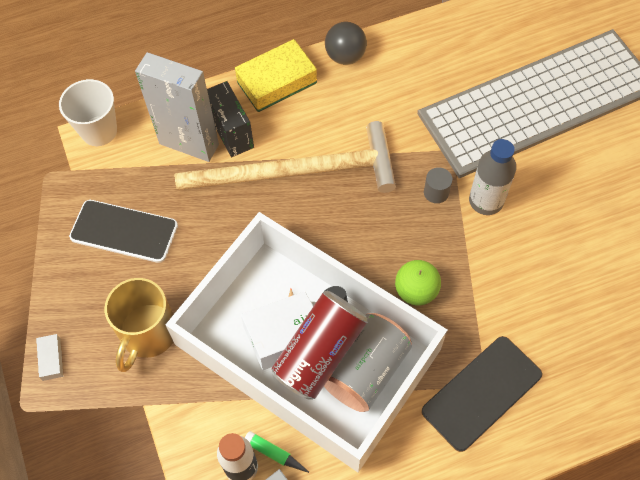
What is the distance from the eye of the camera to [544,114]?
131.0 cm

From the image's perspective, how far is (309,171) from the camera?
1272mm

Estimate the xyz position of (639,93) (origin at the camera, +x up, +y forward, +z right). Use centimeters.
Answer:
(22.6, 132.8, 49.3)

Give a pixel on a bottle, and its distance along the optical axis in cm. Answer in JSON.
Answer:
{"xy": [493, 178], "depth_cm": 116.5}

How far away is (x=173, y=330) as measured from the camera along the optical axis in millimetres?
1100

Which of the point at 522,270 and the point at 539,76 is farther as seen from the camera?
the point at 539,76

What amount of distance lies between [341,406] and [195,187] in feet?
1.283

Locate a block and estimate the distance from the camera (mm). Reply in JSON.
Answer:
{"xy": [49, 357], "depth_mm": 1147}

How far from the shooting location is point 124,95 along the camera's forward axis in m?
2.292

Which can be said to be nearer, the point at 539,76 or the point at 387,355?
the point at 387,355

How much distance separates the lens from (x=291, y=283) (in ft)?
3.953

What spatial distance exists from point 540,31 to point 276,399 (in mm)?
760

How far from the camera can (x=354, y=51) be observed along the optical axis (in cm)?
133.1

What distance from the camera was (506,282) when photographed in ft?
3.952

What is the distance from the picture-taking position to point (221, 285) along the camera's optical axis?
46.30 inches

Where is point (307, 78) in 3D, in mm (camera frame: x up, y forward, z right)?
(251, 1336, -19)

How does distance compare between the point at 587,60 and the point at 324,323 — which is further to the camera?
the point at 587,60

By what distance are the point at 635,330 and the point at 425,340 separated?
11.42 inches

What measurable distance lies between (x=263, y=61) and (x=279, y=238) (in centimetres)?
31.8
